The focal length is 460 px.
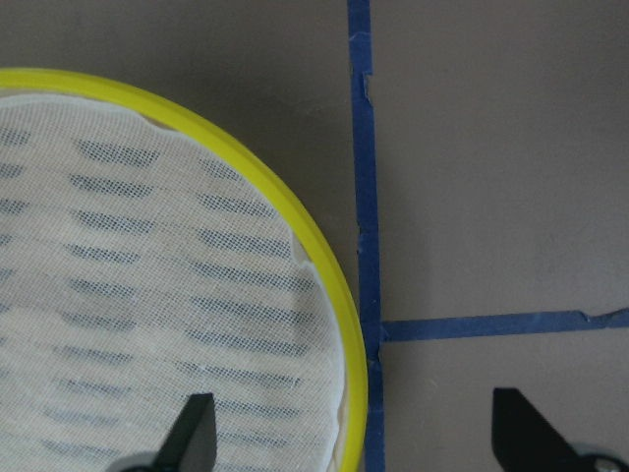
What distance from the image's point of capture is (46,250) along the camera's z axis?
0.187m

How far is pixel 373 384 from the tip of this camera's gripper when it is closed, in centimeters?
6.3

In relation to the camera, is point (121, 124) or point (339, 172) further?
point (339, 172)

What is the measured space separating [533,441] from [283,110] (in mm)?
156

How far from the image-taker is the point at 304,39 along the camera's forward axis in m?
0.202

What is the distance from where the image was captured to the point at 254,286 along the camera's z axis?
18.8cm

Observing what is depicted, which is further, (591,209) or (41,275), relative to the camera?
(591,209)

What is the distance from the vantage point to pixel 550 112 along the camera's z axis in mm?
208

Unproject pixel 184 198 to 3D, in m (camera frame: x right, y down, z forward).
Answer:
(-0.053, -0.015, 0.183)

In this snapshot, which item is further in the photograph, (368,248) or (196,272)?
(368,248)

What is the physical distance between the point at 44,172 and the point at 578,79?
233 mm

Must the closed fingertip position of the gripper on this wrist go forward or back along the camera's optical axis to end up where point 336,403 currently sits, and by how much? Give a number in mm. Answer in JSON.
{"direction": "forward", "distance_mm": 25}

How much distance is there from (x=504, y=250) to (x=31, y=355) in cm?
21.3

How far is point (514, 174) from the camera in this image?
211 mm

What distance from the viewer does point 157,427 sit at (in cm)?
19.6

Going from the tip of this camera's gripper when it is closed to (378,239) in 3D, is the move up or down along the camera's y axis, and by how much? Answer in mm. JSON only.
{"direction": "up", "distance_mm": 56}

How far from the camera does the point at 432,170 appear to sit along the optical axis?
20.9 centimetres

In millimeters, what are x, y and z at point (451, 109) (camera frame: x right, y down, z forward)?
(61, -57, 207)

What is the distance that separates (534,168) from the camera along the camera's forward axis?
21.1 centimetres

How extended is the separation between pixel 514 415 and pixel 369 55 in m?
0.154

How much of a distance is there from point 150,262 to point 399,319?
11.5 cm

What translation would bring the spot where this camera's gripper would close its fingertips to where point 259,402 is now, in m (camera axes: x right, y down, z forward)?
(-0.036, 0.013, 0.034)

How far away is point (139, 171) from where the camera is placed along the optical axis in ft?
0.593

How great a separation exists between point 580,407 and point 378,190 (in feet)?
0.480

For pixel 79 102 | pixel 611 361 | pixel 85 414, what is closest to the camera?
pixel 79 102

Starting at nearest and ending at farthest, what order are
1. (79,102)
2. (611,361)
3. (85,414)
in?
(79,102), (85,414), (611,361)

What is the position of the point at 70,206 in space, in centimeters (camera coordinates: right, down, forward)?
(-9.9, -1.2, 18.4)
